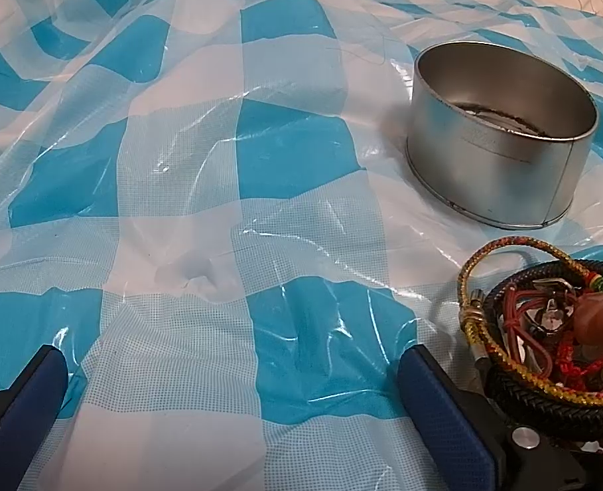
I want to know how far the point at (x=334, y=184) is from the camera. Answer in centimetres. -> 16.1 cm
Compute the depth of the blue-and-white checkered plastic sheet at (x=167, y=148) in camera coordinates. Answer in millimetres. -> 169 mm
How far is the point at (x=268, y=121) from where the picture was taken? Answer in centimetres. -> 18.7 cm
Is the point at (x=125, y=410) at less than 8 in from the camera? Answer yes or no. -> yes
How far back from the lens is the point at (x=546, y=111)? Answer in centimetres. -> 19.6 cm
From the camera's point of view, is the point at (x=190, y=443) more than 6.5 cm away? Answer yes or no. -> yes
